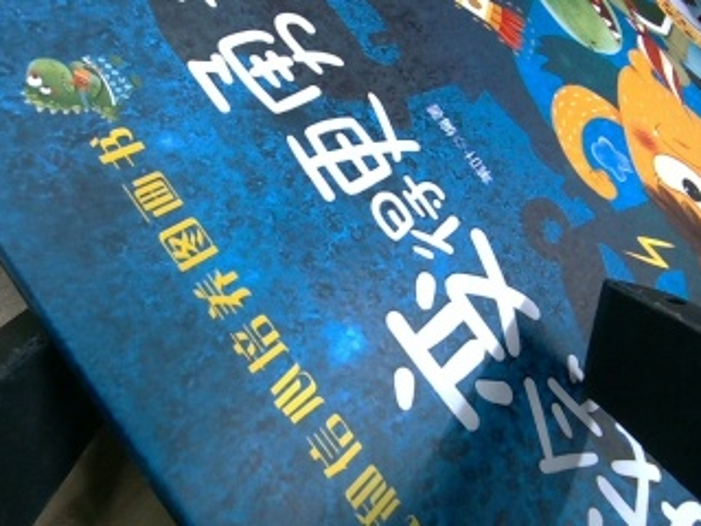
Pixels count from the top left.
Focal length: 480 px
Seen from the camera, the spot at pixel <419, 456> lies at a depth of 3 inches.
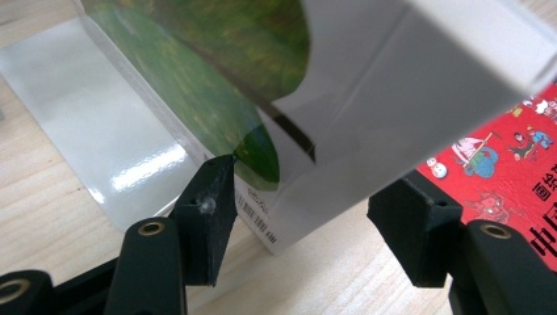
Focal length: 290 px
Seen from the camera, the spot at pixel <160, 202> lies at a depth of 6 inches.
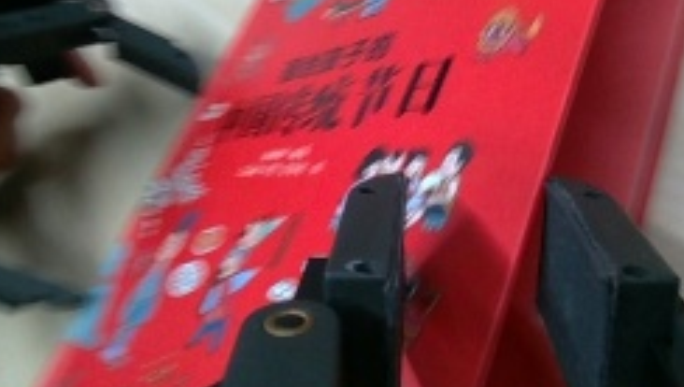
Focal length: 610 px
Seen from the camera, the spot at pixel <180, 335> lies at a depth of 7 inches.
